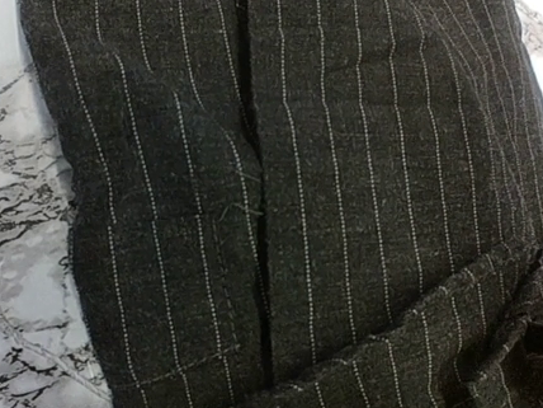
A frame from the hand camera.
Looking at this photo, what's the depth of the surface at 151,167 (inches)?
Roughly 4.0 inches
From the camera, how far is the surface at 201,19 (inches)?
Roughly 4.4 inches
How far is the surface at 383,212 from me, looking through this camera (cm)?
Roughly 11.9 centimetres
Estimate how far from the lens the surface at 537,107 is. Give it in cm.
Roughly 18.9 centimetres
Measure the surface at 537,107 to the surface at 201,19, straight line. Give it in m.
Roughly 0.174 metres
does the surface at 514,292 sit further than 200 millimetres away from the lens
No
